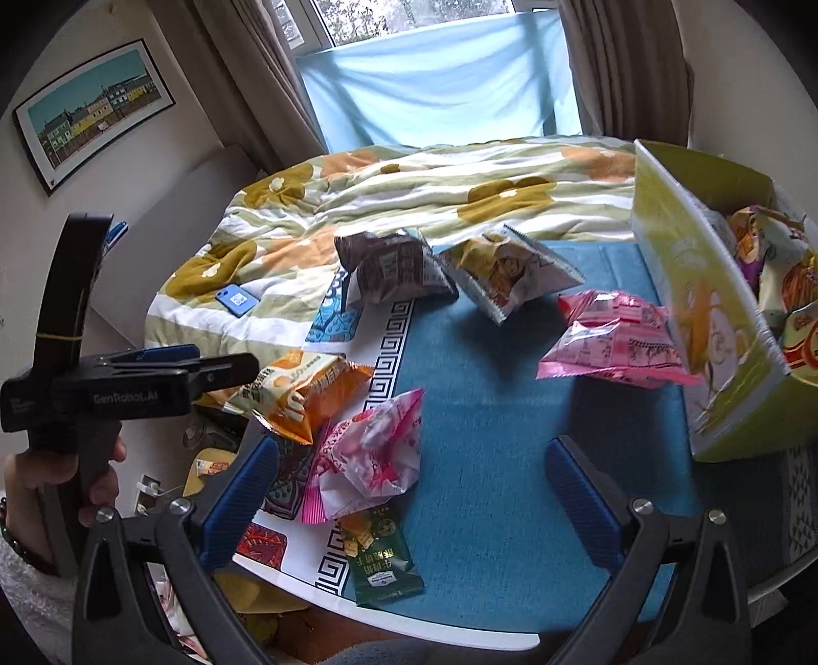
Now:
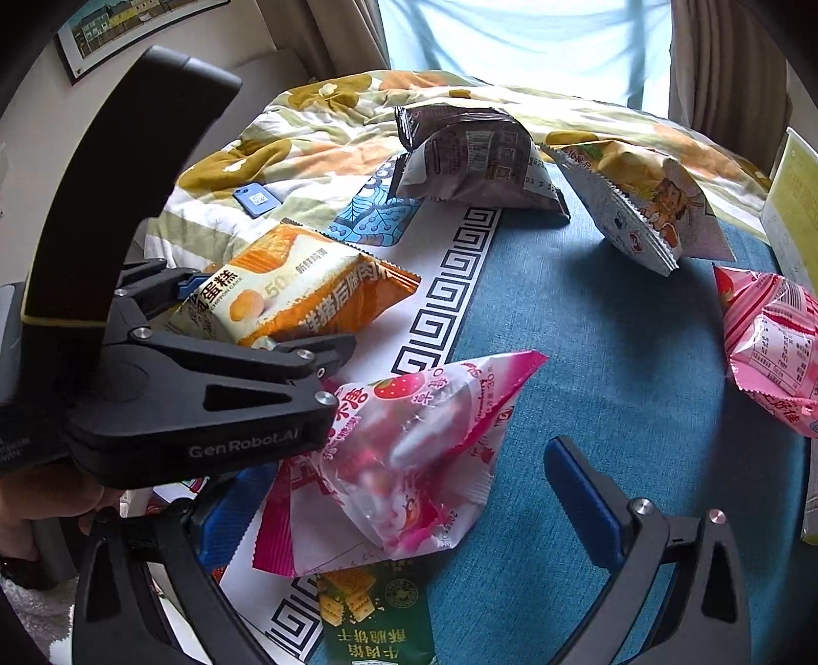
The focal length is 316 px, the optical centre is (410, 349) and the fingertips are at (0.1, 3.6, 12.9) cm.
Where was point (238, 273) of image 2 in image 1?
[275, 369]
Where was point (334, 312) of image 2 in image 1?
[328, 383]
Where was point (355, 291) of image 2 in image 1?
[338, 376]
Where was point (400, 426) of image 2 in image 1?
[364, 431]
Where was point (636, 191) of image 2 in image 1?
[481, 275]
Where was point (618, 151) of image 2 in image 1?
[470, 248]
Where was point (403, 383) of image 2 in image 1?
[364, 414]
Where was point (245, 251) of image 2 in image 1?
[276, 360]
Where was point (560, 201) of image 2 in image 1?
[449, 284]
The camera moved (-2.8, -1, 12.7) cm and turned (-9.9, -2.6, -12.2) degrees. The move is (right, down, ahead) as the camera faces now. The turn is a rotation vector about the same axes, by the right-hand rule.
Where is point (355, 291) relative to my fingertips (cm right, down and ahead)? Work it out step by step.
Same point in image 1: (338, 376)
Lens distortion: too large to triangulate
Depth ≈ 14.8 cm
Right of the camera = (x - centre x) * depth / focal length = (355 - 410) * 14.8 / 316 = -2.6 cm
Down from the camera = (y - centre y) * depth / focal length = (291 - 349) * 14.8 / 316 = -2.7 cm
Offset = (right, down, depth) - fingertips = (-2.6, -2.7, 14.8) - (0.1, 3.6, 12.9) = (-2.7, -6.3, 1.9) cm
Between the fingers? no
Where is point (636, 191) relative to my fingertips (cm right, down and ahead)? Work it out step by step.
Same point in image 1: (481, 275)
Lens distortion: too large to triangulate
Depth ≈ 11.3 cm
Right of the camera ≈ 11.4 cm
Down from the camera ≈ -7.9 cm
Offset = (right, down, depth) - fingertips = (11.4, -7.9, 11.3) - (0.1, 3.6, 12.9) = (11.3, -11.5, -1.6) cm
Between the fingers? no
